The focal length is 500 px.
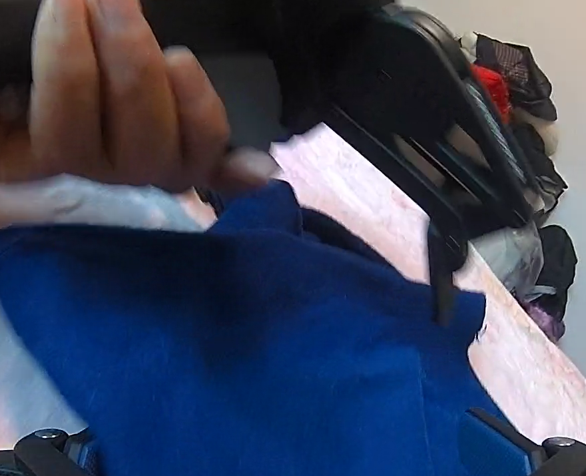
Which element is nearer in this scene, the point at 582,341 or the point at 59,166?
the point at 59,166

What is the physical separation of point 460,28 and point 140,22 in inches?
101.28

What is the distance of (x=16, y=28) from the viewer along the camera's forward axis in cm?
8.2

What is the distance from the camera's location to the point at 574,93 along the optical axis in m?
2.021

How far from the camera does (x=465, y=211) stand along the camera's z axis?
0.475 feet

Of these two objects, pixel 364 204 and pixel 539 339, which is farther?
pixel 539 339

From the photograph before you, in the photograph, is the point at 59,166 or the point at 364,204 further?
the point at 364,204

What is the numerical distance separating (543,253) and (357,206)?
1.630m

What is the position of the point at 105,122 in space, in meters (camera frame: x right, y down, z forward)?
(-0.040, -0.025, 0.100)

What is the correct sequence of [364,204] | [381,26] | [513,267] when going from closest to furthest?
[381,26], [364,204], [513,267]

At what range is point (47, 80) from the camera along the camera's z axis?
0.282 ft

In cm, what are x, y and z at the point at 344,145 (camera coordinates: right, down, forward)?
(5.8, -10.6, 56.2)

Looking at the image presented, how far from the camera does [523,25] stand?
212.6 cm

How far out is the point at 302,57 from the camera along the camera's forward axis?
0.135m

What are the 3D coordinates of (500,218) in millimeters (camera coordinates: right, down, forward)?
(61, -7, 138)

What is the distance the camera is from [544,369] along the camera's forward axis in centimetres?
46.7

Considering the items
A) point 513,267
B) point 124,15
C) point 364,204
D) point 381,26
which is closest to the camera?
point 124,15

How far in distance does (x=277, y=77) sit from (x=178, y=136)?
4.2cm

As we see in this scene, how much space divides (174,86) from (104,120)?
0.017 m

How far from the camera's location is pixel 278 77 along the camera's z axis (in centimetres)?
14.0

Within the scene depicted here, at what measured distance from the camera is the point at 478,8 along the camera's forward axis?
223.7 centimetres

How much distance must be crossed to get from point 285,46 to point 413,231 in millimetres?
369
